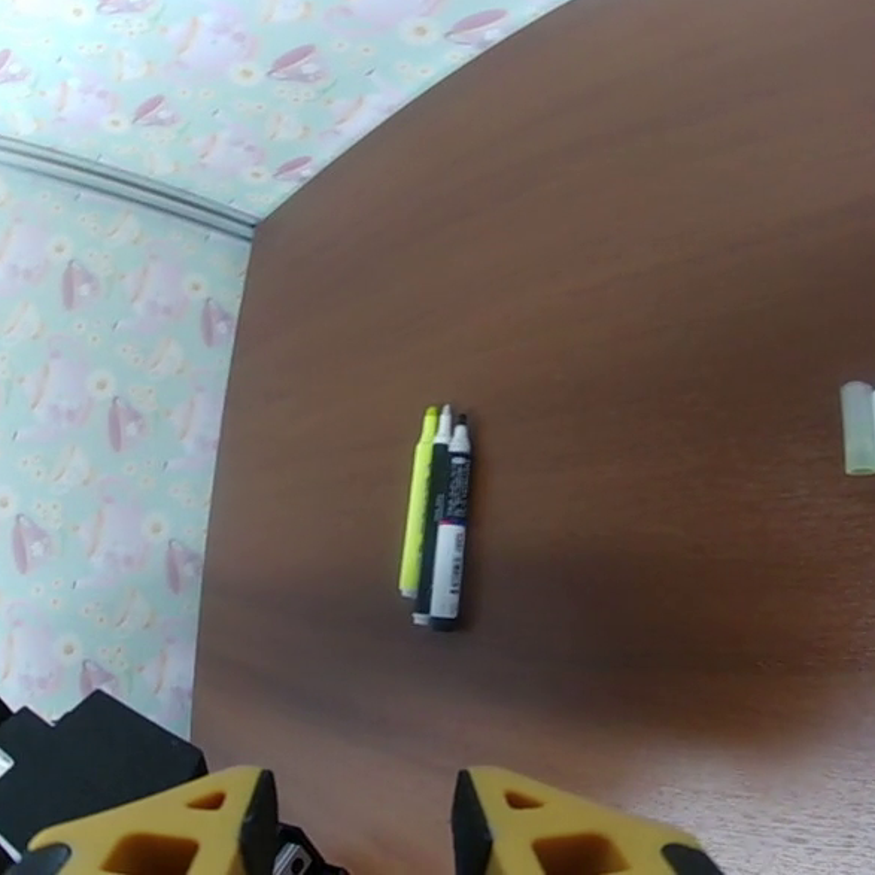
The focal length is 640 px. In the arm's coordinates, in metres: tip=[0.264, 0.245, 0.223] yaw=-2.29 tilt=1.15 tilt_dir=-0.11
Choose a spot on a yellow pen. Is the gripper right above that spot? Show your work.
Yellow pen: pixel (422, 461)
Spot straight below the gripper: (780, 692)
Error right in the image ≈ -0.203 m
Error up in the image ≈ 0.164 m
Image right, in the arm's axes = (cos(yaw), sin(yaw)) = (cos(-2.29), sin(-2.29)) = (-0.659, -0.752)
Image up, in the arm's axes = (-sin(yaw), cos(yaw)) = (0.752, -0.659)
Move = error right * image right + error up * image up = -0.203 * (-0.659, -0.752) + 0.164 * (0.752, -0.659) = (0.257, 0.045) m
Target = tip + move = (0.264, 0.245) + (0.257, 0.045) = (0.521, 0.290) m
Distance to move = sqrt(0.257^2 + 0.045^2) = 0.261 m
Lined up (within 0.02 m)? 0.261 >= 0.02, so no
